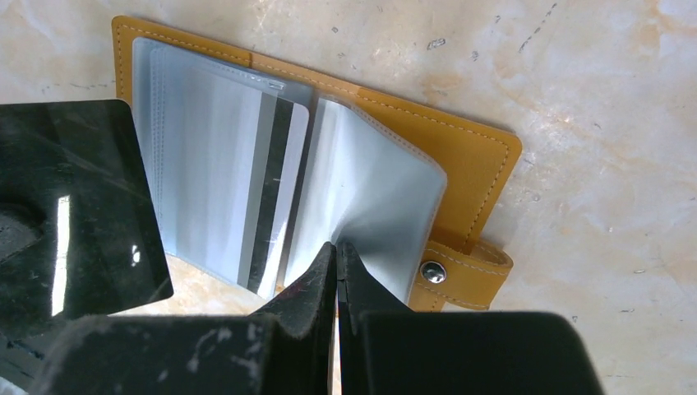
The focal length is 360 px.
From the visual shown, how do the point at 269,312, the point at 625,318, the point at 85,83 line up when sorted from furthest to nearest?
the point at 85,83 > the point at 625,318 > the point at 269,312

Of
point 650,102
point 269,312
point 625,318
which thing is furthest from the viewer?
point 625,318

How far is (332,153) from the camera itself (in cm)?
13.5

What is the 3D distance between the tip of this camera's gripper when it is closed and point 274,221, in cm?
3.0

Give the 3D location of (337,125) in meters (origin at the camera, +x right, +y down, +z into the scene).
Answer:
(-0.004, -0.027, 0.131)

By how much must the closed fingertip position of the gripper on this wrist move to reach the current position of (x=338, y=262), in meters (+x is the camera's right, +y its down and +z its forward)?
(0.000, 0.001, -0.028)

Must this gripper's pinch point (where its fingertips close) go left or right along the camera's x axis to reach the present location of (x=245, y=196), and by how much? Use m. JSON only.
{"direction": "left", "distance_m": 0.040}

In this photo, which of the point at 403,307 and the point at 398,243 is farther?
the point at 398,243

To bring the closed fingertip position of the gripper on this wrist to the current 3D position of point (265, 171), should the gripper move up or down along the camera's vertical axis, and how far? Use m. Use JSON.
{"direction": "up", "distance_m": 0.032}

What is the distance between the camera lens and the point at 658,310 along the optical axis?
131 mm

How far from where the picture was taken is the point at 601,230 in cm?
12.5

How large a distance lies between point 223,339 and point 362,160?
0.106 metres

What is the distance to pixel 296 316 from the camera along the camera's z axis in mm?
75

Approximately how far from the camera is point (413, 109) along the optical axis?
0.410 ft

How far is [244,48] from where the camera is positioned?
134 mm

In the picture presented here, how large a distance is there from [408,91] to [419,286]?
0.076 m

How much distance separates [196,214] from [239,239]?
23 mm

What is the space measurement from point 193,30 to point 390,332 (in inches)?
5.69

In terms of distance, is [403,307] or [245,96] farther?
[245,96]

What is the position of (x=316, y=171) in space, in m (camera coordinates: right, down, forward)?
(-0.013, -0.011, 0.139)

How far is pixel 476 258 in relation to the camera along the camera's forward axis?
131 millimetres

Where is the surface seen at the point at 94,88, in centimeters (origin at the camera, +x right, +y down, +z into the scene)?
(-11.5, -5.0, 15.8)

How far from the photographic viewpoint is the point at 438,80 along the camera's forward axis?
0.121 m

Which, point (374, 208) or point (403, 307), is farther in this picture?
point (374, 208)

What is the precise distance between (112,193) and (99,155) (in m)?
0.014

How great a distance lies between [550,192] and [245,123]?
115 mm

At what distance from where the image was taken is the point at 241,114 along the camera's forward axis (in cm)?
13.7
